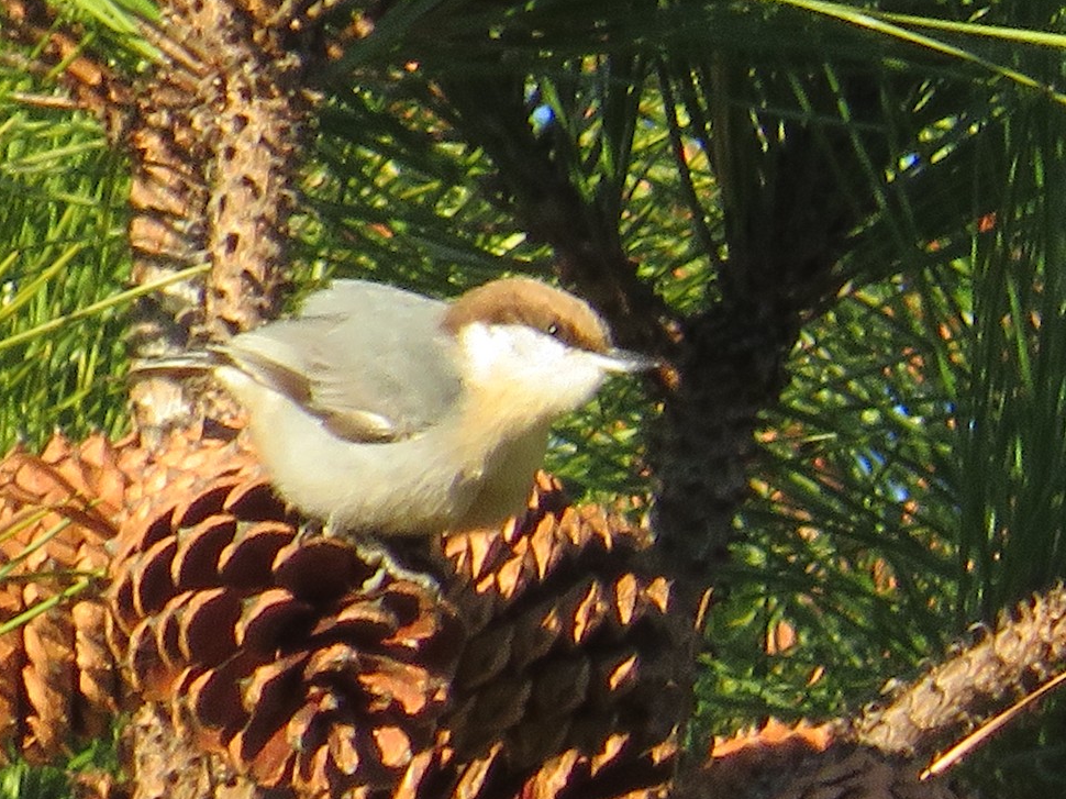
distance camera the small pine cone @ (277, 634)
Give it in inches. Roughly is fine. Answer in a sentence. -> I'd estimate 18 in.
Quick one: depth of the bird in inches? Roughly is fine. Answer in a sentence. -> I'd say 23 in.
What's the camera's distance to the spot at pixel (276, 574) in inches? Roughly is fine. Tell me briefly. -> About 18 in.
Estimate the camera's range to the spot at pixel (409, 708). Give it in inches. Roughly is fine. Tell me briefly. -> 17 in or so.
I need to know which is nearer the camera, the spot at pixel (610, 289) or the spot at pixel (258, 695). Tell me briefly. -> The spot at pixel (258, 695), it seems.
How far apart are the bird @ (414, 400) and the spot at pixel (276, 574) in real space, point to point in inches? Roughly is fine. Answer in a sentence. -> They're about 6 in apart.
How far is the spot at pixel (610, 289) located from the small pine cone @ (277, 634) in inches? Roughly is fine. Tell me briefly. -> Around 5 in.
